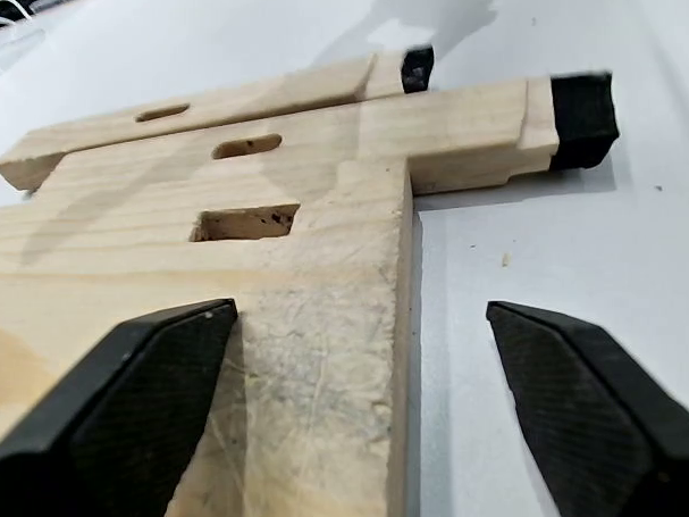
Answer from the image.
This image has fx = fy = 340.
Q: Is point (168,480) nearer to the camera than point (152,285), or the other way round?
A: point (168,480)
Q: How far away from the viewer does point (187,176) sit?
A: 13.8 cm
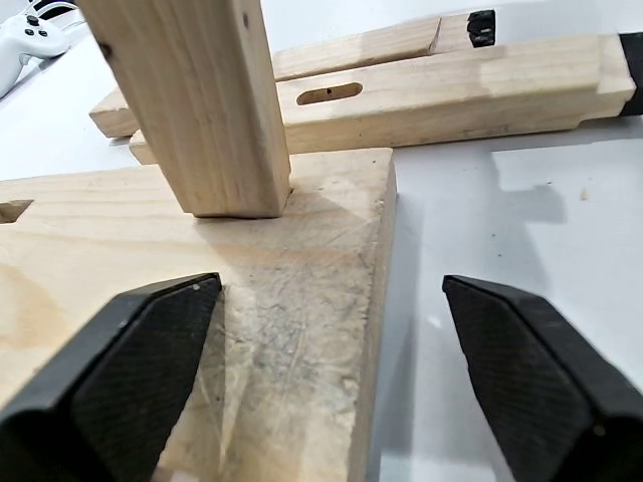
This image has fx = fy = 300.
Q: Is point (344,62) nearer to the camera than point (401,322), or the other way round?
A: point (401,322)
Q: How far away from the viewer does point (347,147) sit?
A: 15.2 cm
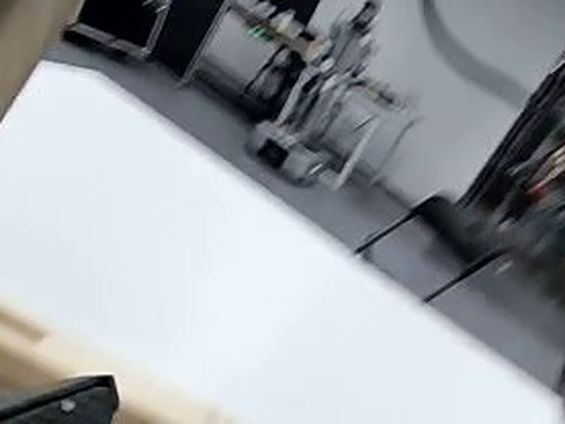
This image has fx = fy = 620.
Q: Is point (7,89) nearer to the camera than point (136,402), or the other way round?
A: point (7,89)
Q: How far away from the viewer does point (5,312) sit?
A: 28.2 cm
